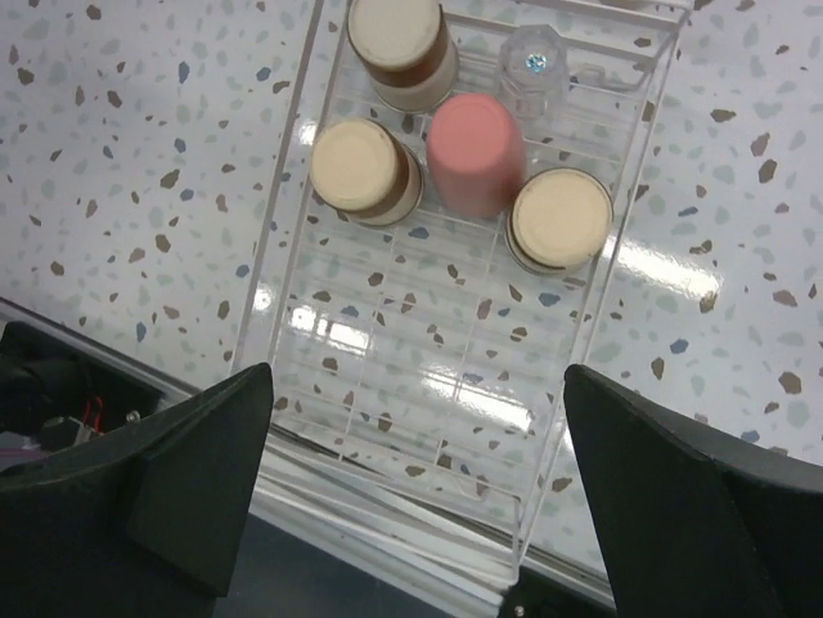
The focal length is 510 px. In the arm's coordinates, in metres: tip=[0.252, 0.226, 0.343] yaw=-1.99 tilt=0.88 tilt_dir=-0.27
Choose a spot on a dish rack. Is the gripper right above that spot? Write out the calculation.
Dish rack: pixel (418, 350)
Where the gripper would land: (486, 332)
Offset right in the image ≈ -0.065 m
Offset up in the image ≈ -0.019 m
Image right, in the arm's axes = (cos(yaw), sin(yaw)) = (cos(-1.99), sin(-1.99)) = (-0.407, -0.913)
Image up, in the arm's axes = (-sin(yaw), cos(yaw)) = (0.913, -0.407)
Move = offset right · image right + offset up · image up = -0.065 · (-0.407, -0.913) + (-0.019) · (0.913, -0.407) = (0.009, 0.067) m
New position = tip + move = (0.252, 0.226) + (0.009, 0.067) = (0.261, 0.293) m
Length of the move = √(0.009² + 0.067²) = 0.068 m
Lined up (within 0.02 m)? 0.068 ≥ 0.02, so no
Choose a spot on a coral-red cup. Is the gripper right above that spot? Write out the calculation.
Coral-red cup: pixel (476, 148)
Where the gripper would land: (486, 332)
Offset right in the image ≈ 0.004 m
Offset up in the image ≈ 0.121 m
Image right, in the arm's axes = (cos(yaw), sin(yaw)) = (cos(-1.99), sin(-1.99)) = (-0.407, -0.913)
Image up, in the arm's axes = (-sin(yaw), cos(yaw)) = (0.913, -0.407)
Move = offset right · image right + offset up · image up = 0.004 · (-0.407, -0.913) + 0.121 · (0.913, -0.407) = (0.109, -0.053) m
New position = tip + move = (0.252, 0.226) + (0.109, -0.053) = (0.361, 0.173) m
Length of the move = √(0.109² + (-0.053)²) = 0.121 m
Lined up (within 0.02 m)? 0.121 ≥ 0.02, so no
